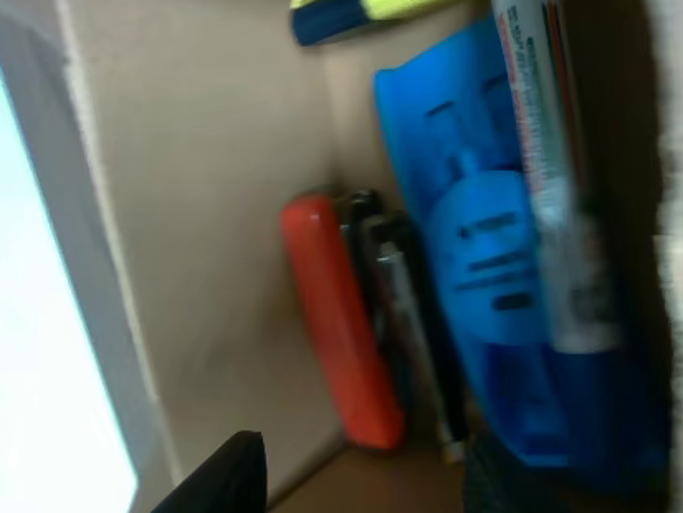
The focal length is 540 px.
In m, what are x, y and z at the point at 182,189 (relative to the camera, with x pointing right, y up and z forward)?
(-0.050, 0.021, 0.171)

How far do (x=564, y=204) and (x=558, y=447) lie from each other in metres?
0.079

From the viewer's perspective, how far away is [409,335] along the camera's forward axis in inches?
7.05

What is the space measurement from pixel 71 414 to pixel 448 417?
13.52 inches

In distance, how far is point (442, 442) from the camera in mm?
194

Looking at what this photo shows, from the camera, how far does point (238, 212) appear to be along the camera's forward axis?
186 mm

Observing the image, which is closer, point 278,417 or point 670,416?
point 670,416

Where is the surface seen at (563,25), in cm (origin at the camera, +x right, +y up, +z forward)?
(6.0, 6.3, 14.5)

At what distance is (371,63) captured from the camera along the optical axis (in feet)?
0.665

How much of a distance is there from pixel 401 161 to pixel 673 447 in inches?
4.73

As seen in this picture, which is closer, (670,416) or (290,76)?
(670,416)

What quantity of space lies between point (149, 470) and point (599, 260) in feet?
1.278

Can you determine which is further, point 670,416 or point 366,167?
point 366,167

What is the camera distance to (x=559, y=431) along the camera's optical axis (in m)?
0.166

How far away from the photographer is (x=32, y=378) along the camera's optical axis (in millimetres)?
400

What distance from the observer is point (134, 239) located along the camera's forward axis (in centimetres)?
16.0

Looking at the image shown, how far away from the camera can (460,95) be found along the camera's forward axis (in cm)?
17.0

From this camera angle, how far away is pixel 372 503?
7.46 inches

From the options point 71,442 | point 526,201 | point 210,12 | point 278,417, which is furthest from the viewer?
point 71,442

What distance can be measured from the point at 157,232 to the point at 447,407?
0.112 m

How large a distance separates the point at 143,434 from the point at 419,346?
0.312 m

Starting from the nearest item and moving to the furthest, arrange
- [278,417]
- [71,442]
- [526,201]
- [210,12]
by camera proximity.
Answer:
[526,201], [210,12], [278,417], [71,442]

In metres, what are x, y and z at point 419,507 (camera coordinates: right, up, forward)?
(0.027, -0.087, 0.183)
